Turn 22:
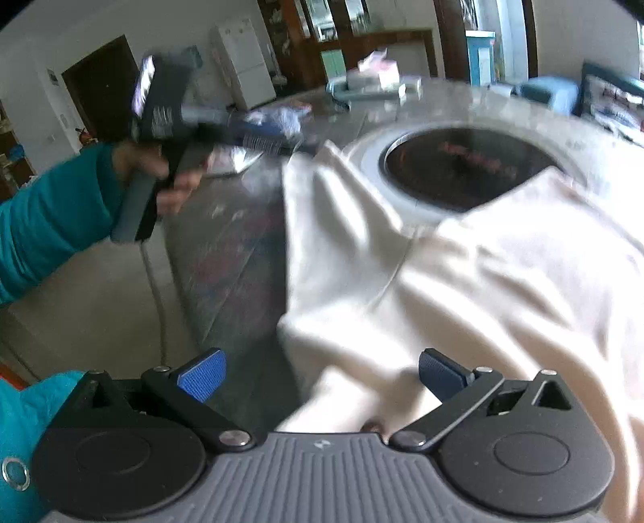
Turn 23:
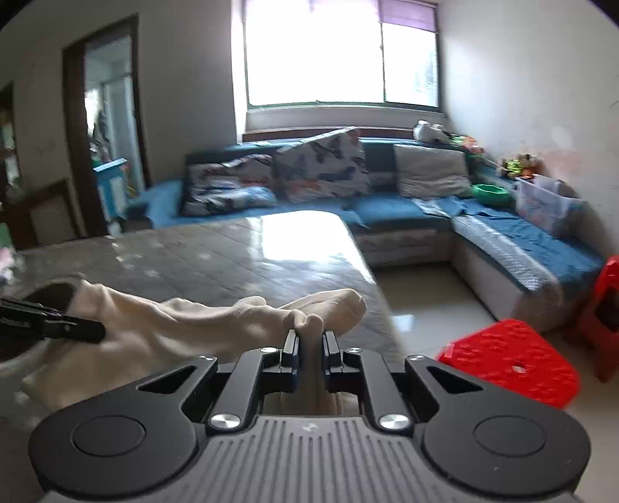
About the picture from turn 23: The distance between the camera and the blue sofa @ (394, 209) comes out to 162.2 cm.
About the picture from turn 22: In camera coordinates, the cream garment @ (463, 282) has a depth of 17.7 cm.
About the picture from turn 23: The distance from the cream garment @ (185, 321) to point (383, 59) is 311.1 cm.
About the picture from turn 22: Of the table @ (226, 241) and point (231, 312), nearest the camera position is point (231, 312).
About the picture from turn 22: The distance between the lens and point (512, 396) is 6.9 cm.
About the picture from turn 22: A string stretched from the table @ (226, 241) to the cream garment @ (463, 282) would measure 21.7 cm.
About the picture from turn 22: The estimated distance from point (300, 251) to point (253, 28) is 445.1 cm.
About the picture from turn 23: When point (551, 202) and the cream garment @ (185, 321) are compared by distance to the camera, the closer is the cream garment @ (185, 321).
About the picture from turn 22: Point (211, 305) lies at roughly 22.5 cm from the camera.
